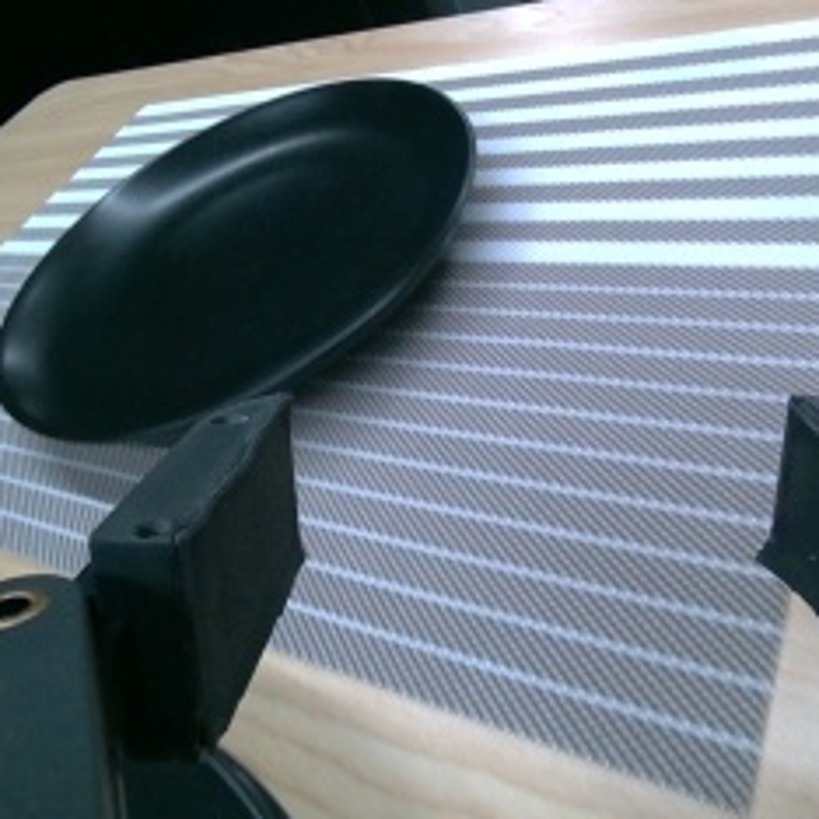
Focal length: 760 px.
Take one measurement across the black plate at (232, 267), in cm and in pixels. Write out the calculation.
True size ≈ 20.0 cm
Opposite edges: (10, 416), (459, 117)
Apparent size = √((459 - 10)² + (416 - 117)²) = 539 px
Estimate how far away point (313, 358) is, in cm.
23.5
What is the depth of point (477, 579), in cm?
19.8
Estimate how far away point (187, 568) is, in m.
0.068
